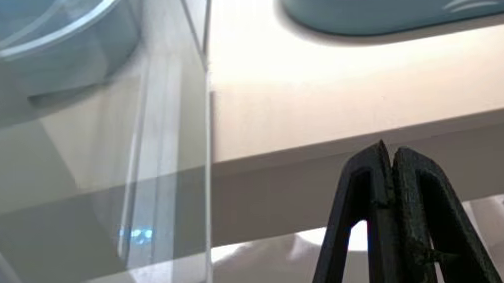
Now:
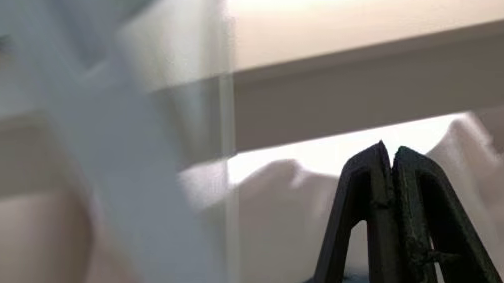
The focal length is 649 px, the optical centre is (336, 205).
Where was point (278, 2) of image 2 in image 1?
[274, 69]
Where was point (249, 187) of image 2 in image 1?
[237, 261]
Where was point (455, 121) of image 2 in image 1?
hidden
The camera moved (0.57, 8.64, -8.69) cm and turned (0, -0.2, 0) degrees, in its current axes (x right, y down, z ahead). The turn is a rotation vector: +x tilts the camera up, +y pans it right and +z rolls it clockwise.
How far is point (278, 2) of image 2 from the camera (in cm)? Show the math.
In image 1: (274, 69)
Lens distortion: small
Without the rotation = (274, 69) rotated by (0, 0.2, 0) degrees = (276, 69)
Parallax in y = 69 - 2 = 67 px
Pixels from centre = 69 - 205 = -136 px
Depth = (focal length · move down - pixels from centre · move ahead) / parallax = (649 · 8.64 - (-136) · (-8.69)) / 67 = (5607.36 - 1181.84) / 67 = 4425.52 / 67 = 66.1 cm
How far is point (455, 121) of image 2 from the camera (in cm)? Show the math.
In image 1: hidden, so can't triangulate
Depth ≈ 87.1 cm
